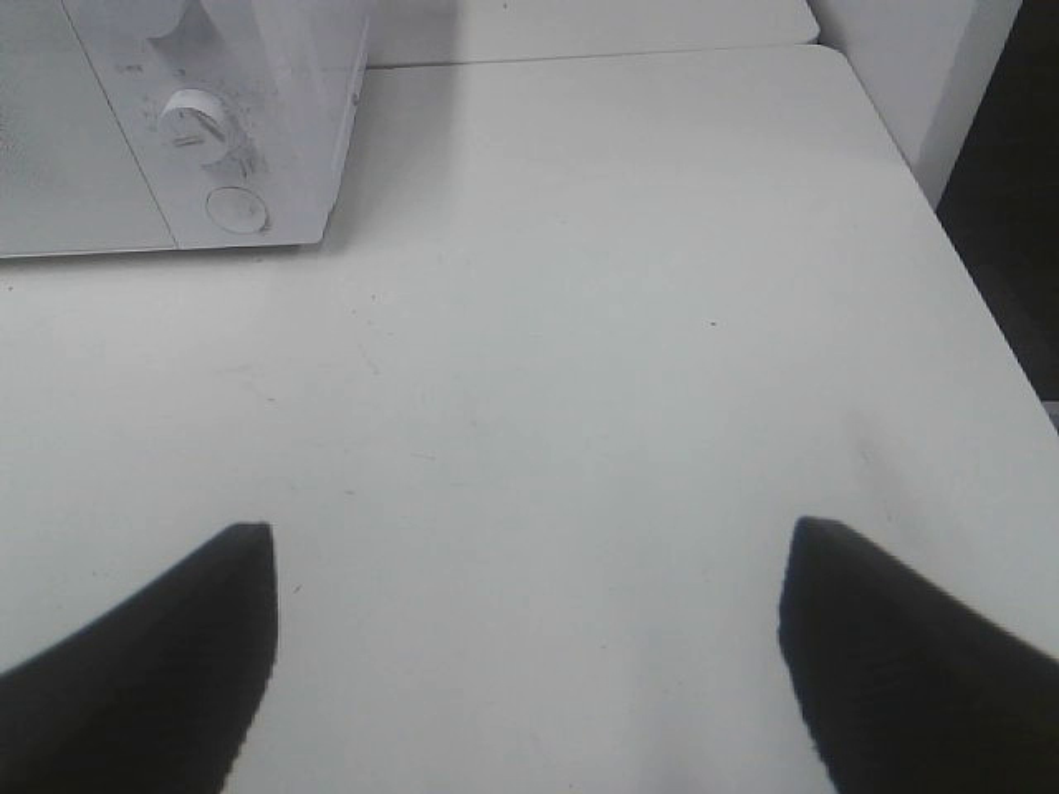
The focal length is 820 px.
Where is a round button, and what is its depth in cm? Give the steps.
Pixel: (237, 210)
Endpoints: (207, 210), (267, 210)
Span in the image = 267 - 207 = 60 px
True span ≈ 3.6 cm
Depth = focal length · true span / span in the image = 820 · 3.6 / 60 = 49.2 cm
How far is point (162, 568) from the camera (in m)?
0.400
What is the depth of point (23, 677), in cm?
7.7
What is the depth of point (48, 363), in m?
0.492
